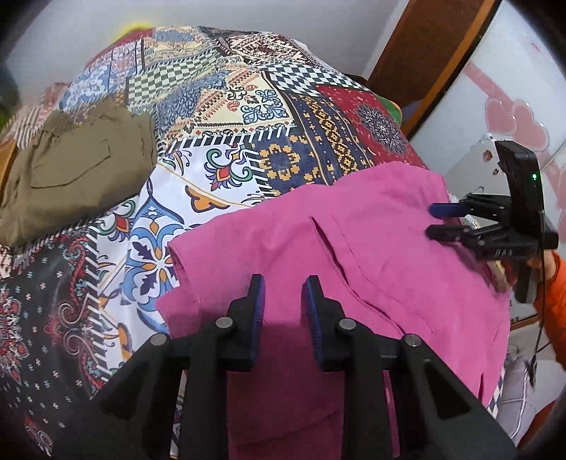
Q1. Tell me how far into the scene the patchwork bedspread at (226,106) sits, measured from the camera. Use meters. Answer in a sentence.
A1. The estimated depth of the patchwork bedspread at (226,106) from the camera is 0.206 m.

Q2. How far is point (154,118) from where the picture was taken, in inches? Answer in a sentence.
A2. From the lens, point (154,118) is about 9.7 in away.

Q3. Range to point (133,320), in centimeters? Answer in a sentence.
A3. From the viewpoint of this photo, point (133,320) is 10.4 cm away.

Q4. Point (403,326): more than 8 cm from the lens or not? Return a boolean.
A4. true

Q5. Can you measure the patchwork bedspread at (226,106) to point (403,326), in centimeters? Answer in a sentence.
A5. The real-world distance between the patchwork bedspread at (226,106) and point (403,326) is approximately 26.3 cm.

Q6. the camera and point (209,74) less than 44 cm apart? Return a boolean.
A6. true

